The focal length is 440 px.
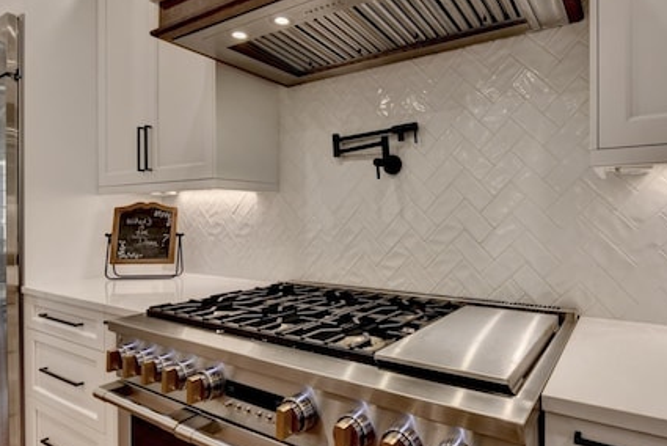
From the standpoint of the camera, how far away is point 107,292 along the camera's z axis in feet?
6.38

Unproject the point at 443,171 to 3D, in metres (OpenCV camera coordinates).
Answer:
(0.39, -0.18, 1.50)

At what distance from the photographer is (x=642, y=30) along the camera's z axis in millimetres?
891

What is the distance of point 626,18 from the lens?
907mm

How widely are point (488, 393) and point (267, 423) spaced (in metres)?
0.54

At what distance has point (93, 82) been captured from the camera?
2.42 m

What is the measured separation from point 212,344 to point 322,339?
298 millimetres

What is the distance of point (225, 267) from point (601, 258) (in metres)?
1.69

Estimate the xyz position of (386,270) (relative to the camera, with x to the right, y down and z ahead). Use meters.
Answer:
(0.21, 0.18, 1.67)

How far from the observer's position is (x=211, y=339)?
3.95ft

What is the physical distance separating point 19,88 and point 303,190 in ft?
4.75

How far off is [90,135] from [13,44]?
0.50m

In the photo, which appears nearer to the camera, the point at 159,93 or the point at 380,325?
the point at 380,325

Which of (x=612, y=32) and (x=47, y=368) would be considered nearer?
(x=612, y=32)

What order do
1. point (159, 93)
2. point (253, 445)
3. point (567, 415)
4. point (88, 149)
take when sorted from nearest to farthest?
point (567, 415) < point (253, 445) < point (159, 93) < point (88, 149)

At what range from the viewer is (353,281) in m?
1.77

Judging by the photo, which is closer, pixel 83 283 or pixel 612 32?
pixel 612 32

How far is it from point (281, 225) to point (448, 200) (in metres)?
0.82

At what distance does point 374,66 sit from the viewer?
5.42ft

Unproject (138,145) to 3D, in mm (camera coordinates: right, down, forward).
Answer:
(-886, -361, 2129)

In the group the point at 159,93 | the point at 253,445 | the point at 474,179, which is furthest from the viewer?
the point at 159,93

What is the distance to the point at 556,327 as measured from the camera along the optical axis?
113cm

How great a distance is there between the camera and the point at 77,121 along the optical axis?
7.79ft
